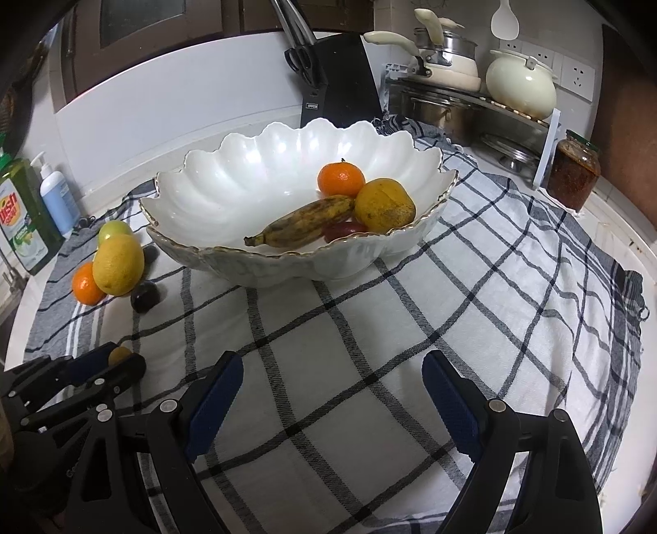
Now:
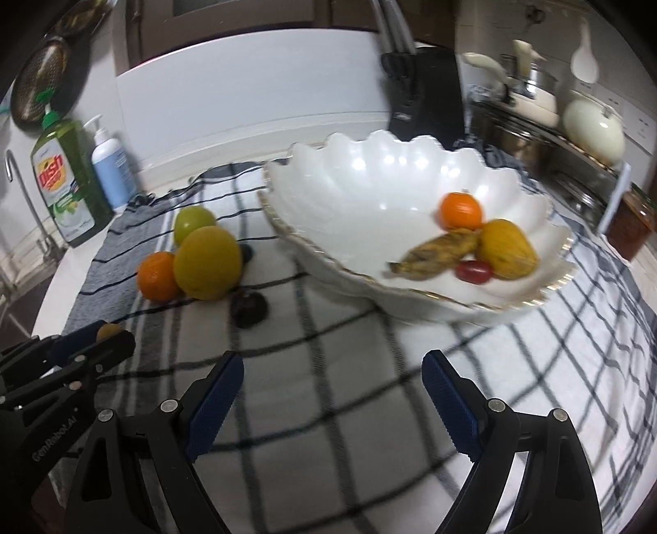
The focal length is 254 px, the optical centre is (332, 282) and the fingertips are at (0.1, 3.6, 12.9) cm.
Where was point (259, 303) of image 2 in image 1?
[151, 290]
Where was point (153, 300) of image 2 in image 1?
[86, 303]
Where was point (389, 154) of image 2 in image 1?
[282, 142]
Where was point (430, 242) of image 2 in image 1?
[292, 213]
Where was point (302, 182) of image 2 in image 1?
[196, 184]
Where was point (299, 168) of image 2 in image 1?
[193, 172]
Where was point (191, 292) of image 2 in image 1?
[105, 290]
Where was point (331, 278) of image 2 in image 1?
[193, 260]
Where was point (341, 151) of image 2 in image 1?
[233, 149]
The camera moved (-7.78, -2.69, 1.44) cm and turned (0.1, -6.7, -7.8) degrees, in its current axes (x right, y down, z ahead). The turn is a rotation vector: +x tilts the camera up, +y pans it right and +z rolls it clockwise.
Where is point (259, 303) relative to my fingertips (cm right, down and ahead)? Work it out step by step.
Match in image 1: (151, 290)
Lens distortion: too large to triangulate
Depth ~ 16.9 cm
Right of the camera = (x - centre x) * depth / focal length = (259 - 332) * 16.9 / 254 = -4.9 cm
Down from the camera = (y - centre y) * depth / focal length = (303 - 282) * 16.9 / 254 = 1.4 cm
From the fingertips = (right, down, depth) - fingertips = (-4.9, 1.4, 16.9) - (0.1, 3.6, 12.9) = (-5.0, -2.2, 4.0) cm
If I closed now, would that point be between the fingertips? no
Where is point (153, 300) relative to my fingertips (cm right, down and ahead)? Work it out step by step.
Match in image 1: (86, 303)
Lens distortion: too large to triangulate
Depth ~ 17.8 cm
Right of the camera ~ -15.3 cm
Down from the camera ~ 1.5 cm
From the fingertips = (right, down, depth) - fingertips = (-15.3, 1.5, 17.8) - (0.1, 3.6, 12.9) = (-15.4, -2.1, 4.9) cm
If I closed now, would that point be between the fingertips? no
